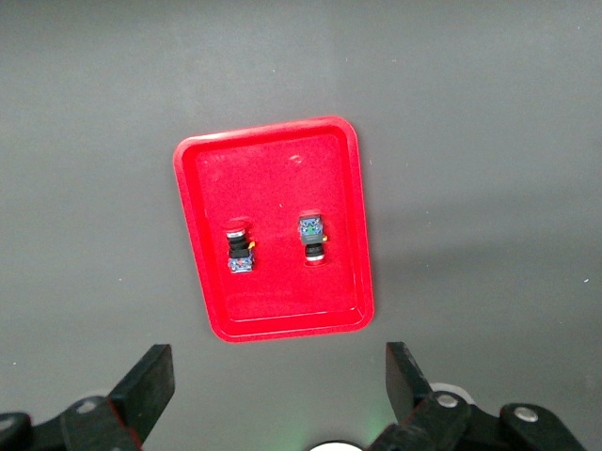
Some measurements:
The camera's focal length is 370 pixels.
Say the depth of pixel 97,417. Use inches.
3.9 in.
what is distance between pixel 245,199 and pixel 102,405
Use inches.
18.3 in.
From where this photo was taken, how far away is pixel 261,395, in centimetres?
65.2 cm.
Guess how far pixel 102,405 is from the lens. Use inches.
4.2 in.
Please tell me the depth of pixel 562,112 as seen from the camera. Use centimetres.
50.8 cm.
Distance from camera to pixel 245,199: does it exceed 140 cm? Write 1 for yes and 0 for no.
0
